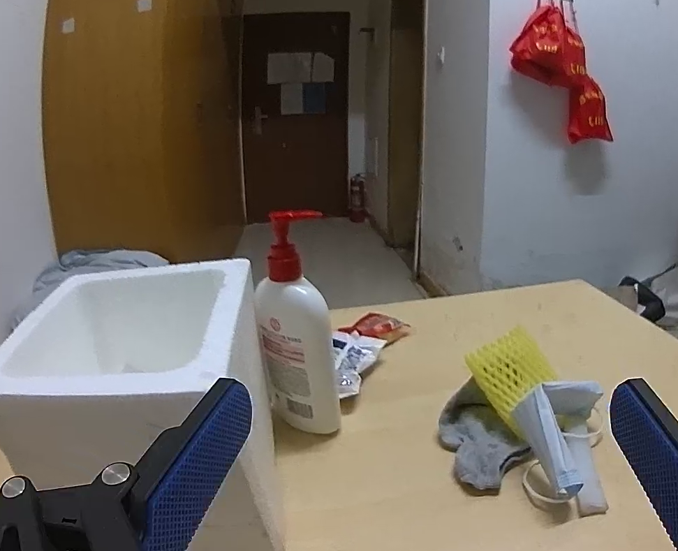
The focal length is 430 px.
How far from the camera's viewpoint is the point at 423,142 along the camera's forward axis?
234.8cm

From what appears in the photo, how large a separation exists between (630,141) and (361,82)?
283.3 cm

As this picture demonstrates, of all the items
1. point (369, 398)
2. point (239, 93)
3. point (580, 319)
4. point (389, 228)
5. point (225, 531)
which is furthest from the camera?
point (239, 93)

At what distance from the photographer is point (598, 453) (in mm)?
305

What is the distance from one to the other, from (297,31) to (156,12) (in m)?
2.668

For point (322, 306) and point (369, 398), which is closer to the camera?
point (322, 306)

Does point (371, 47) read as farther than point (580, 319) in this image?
Yes

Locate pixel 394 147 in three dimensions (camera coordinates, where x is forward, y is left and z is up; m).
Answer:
(3.023, -0.389, 0.935)

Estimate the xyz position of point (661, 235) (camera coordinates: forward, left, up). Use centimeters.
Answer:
(182.8, -171.3, 20.4)

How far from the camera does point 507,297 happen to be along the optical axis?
2.060 feet

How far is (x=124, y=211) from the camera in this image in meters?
1.600

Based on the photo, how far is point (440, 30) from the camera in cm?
189.0

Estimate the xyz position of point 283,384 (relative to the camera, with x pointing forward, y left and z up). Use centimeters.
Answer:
(37.1, 5.1, -9.5)

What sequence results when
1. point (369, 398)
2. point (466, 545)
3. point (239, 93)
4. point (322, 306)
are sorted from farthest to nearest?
1. point (239, 93)
2. point (369, 398)
3. point (322, 306)
4. point (466, 545)

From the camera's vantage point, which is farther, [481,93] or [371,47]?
[371,47]

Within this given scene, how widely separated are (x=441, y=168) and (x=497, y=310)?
1654mm

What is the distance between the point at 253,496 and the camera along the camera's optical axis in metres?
0.216

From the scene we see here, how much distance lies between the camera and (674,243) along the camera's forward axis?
1.858 metres

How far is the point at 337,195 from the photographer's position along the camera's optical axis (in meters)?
4.251

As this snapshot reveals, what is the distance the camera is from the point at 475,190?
1.729m

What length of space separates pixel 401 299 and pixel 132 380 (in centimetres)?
230.1

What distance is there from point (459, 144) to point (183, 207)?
1294 millimetres

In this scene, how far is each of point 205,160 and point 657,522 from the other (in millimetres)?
2512
